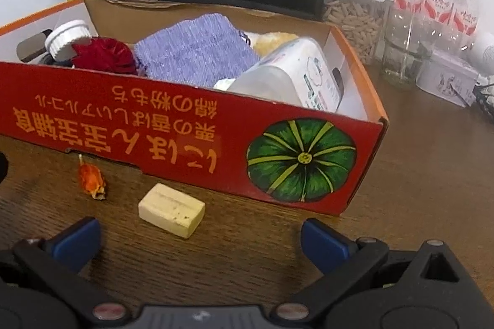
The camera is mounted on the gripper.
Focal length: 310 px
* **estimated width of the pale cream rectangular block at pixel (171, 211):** 2.3cm
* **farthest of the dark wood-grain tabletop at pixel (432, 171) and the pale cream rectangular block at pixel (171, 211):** the dark wood-grain tabletop
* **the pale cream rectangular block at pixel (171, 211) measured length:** 3.4cm
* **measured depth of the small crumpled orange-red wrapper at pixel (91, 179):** 17.8cm
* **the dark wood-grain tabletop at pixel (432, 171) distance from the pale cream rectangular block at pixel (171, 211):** 23.3cm
